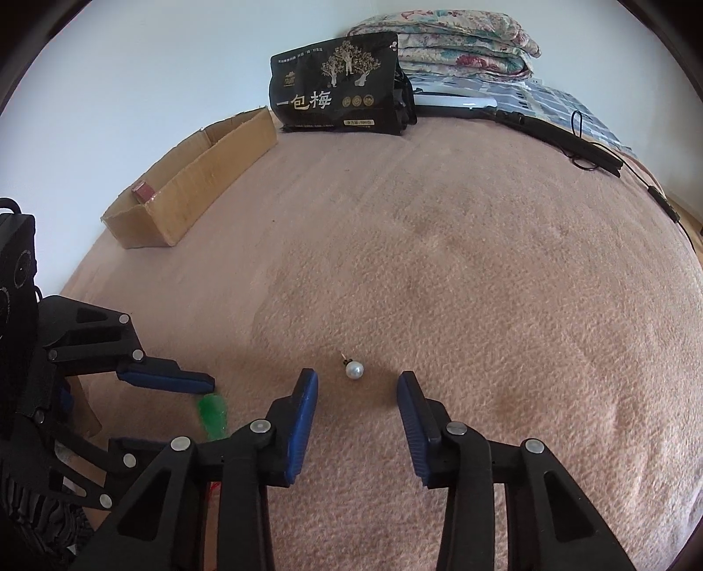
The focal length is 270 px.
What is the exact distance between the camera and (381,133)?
0.312 metres

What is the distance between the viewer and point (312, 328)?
0.151 m

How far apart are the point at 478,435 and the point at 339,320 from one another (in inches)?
3.84

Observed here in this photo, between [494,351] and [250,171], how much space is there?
342mm

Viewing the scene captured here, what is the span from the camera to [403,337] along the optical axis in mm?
138

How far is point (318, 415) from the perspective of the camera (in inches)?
4.79

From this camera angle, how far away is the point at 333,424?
11.8 centimetres

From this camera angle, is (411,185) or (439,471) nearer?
(439,471)

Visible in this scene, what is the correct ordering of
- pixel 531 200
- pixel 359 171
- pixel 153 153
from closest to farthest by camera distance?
pixel 531 200, pixel 359 171, pixel 153 153

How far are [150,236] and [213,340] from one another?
0.604 feet

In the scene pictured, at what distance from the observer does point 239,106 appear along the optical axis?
0.559 meters

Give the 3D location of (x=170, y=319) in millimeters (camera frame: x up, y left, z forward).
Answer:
(-12, 143, 178)

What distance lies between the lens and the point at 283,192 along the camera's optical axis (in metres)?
0.249

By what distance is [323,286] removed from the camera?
0.166 meters

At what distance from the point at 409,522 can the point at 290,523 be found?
0.175 ft

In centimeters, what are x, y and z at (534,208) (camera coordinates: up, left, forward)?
(8.0, -15.1, 17.8)

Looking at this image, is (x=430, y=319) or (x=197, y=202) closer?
(x=430, y=319)
